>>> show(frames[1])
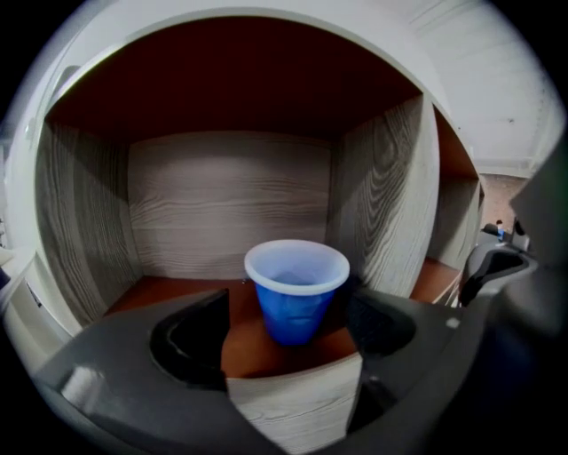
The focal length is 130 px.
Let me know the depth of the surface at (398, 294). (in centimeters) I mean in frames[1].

8.0cm

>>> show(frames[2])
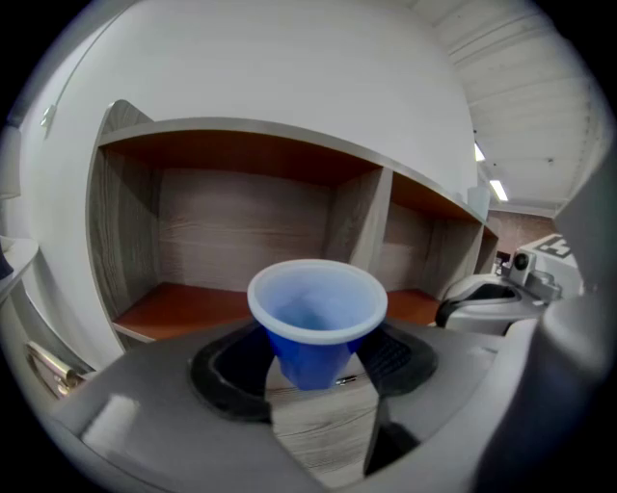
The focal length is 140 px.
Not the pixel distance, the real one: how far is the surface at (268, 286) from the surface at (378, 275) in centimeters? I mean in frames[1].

9.8cm

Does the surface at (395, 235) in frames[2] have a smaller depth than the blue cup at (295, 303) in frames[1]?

No

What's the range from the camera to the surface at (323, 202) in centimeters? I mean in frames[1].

18.6cm

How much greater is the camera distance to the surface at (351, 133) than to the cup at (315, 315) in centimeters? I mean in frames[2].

13.0cm

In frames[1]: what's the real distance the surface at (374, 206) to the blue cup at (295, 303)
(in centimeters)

10.5cm

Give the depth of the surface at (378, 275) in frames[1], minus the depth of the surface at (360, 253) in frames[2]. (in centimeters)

-4.4cm

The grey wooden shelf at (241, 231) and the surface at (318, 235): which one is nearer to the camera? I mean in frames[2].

The grey wooden shelf at (241, 231)

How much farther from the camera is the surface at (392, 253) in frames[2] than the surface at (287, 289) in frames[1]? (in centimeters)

23.8cm

